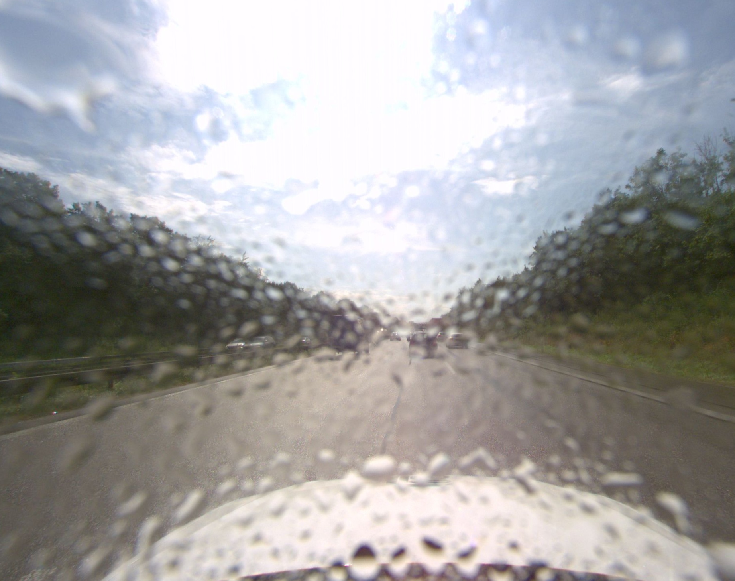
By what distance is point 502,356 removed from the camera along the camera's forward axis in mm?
21502

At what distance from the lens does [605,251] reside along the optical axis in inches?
1133

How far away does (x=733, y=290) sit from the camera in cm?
1688

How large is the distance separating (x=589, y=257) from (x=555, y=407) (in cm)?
2816

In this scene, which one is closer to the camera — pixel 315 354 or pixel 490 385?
pixel 490 385

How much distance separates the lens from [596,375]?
38.0 ft

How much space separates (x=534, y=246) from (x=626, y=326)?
27508mm

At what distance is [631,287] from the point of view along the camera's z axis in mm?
27270

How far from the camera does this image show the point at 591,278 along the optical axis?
111 ft

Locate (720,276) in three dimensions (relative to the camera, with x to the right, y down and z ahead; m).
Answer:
(20.58, -0.88, 20.41)

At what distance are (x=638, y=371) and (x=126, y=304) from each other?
55.1 meters

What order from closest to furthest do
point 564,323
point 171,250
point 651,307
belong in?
point 651,307
point 564,323
point 171,250

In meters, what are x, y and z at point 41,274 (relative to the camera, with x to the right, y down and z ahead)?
(-32.32, -1.28, 43.51)

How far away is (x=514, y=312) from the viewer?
59.0 meters

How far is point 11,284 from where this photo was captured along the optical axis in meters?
38.1

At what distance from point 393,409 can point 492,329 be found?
62.8m

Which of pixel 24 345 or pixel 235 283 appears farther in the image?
pixel 235 283

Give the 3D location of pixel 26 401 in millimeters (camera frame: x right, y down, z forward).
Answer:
(-7309, 2435, 9141)

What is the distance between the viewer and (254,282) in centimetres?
7961

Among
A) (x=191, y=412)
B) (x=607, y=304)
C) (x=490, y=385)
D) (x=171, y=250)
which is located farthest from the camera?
(x=171, y=250)

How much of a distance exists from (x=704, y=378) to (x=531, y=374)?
16.4ft

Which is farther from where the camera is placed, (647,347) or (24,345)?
(24,345)

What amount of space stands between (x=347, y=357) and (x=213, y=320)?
5007 centimetres
